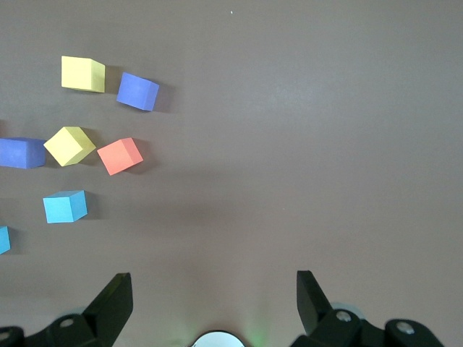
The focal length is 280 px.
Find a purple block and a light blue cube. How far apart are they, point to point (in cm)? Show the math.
Purple block: pixel (19, 152), depth: about 59.2 cm
Light blue cube: pixel (65, 206), depth: about 60.6 cm
Offset across the image: about 14.8 cm
Depth offset = 60.6 - 59.2 = 1.4 cm
Distance = sqrt(offset across the image^2 + depth offset^2) = sqrt(14.8^2 + 1.4^2) = 14.9 cm
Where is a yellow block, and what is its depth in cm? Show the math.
Pixel: (82, 74)
Edges: (81, 89), (84, 58)
Apparent size = sqrt((84 - 81)^2 + (89 - 58)^2) = 31 px
Actual size: about 6.1 cm
Distance = focal length * actual size / apparent size = 280 * 6.1 / 31 = 55.1 cm
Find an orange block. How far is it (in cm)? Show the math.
Pixel: (121, 155)
Edges: (103, 163), (136, 147)
Apparent size = sqrt((136 - 103)^2 + (163 - 147)^2) = 37 px
Actual size: about 7.8 cm
Distance = focal length * actual size / apparent size = 280 * 7.8 / 37 = 59.0 cm
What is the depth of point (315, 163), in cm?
65.0
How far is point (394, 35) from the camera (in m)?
0.599
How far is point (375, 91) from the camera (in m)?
0.620
